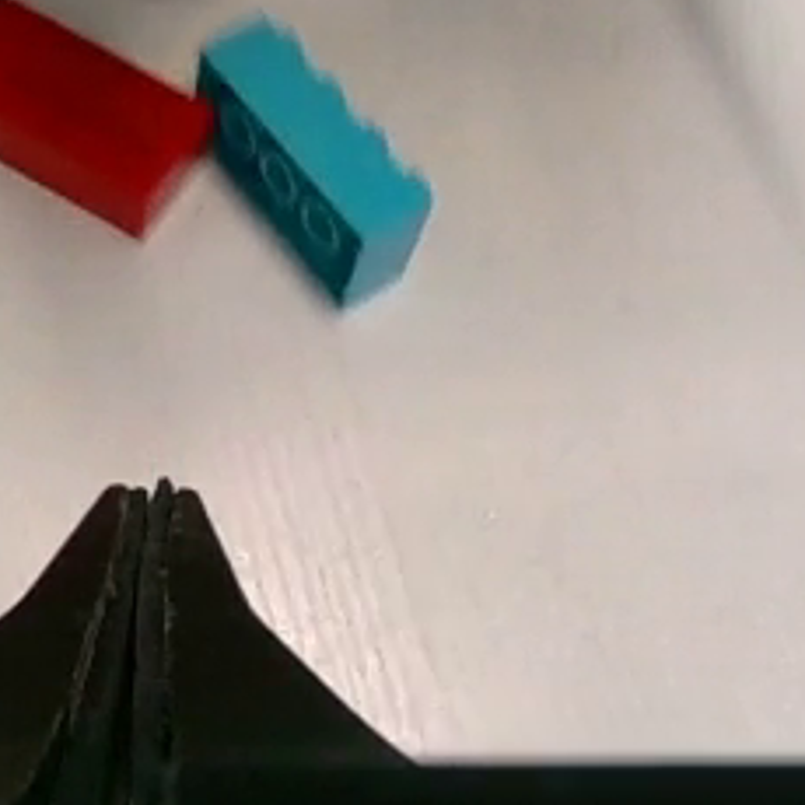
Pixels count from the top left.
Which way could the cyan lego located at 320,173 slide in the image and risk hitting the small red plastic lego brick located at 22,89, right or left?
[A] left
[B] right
[A] left
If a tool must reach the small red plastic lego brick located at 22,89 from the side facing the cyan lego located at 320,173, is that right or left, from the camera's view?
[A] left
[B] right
[B] right
